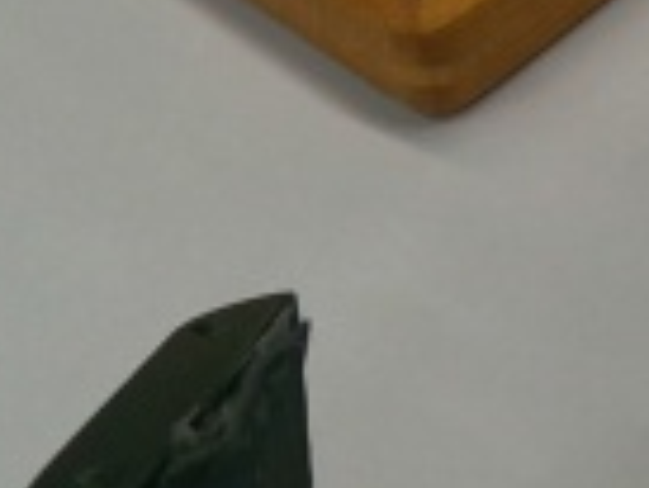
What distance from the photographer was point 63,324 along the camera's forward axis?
179 millimetres

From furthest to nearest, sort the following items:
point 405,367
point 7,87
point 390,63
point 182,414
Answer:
point 7,87
point 390,63
point 405,367
point 182,414

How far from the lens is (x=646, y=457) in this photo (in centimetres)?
13.4

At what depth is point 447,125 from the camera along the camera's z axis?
180 mm

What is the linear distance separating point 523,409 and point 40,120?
0.377 feet

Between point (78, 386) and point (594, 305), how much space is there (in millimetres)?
81

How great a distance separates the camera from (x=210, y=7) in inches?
8.71

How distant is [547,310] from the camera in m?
0.152

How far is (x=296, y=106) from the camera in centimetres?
19.5

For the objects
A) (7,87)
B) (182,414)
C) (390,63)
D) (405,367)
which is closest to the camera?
(182,414)

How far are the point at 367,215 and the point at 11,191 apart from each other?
0.068 m

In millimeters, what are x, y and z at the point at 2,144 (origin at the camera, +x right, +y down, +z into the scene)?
(-58, -18, 210)

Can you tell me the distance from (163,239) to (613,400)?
8.3 cm

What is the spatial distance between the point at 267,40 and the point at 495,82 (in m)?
0.049

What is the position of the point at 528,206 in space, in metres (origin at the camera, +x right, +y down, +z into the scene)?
(0.033, -0.006, 0.165)

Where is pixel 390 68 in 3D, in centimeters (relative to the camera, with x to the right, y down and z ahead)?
(1.2, -3.0, 18.0)

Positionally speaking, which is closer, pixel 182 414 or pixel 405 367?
pixel 182 414

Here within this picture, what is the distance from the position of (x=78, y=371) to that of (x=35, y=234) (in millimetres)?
32

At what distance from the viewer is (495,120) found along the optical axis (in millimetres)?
178

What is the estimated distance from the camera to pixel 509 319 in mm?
153

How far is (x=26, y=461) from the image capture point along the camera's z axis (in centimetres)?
16.3
